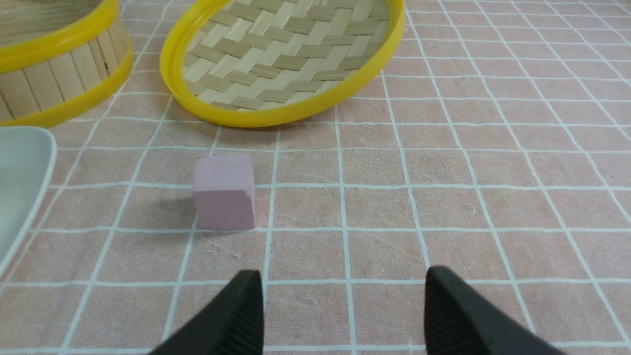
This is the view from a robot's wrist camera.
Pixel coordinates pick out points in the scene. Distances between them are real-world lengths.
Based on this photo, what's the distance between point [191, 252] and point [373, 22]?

approximately 24.9 centimetres

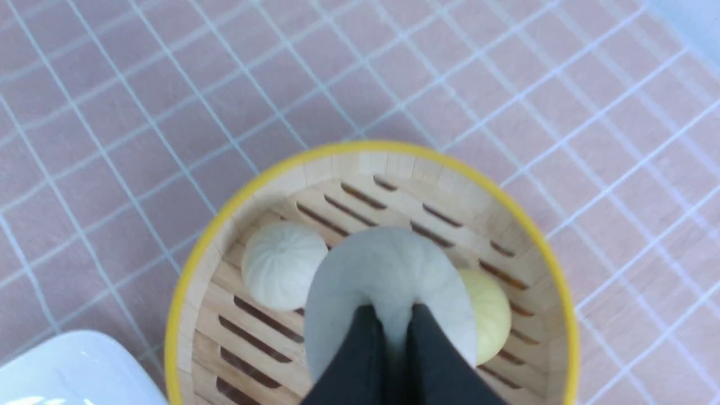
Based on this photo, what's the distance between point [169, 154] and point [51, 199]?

approximately 8.6 centimetres

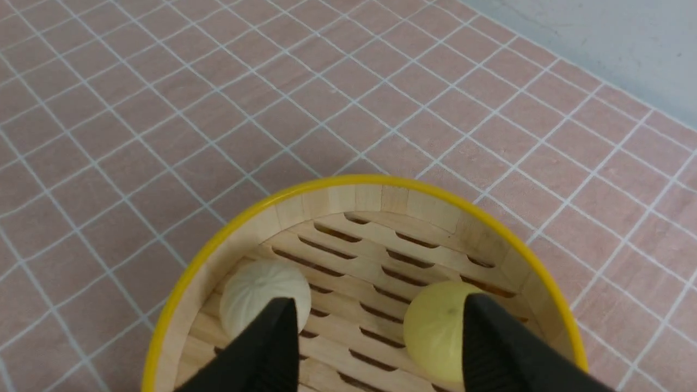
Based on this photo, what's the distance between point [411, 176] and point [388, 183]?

approximately 8.3 centimetres

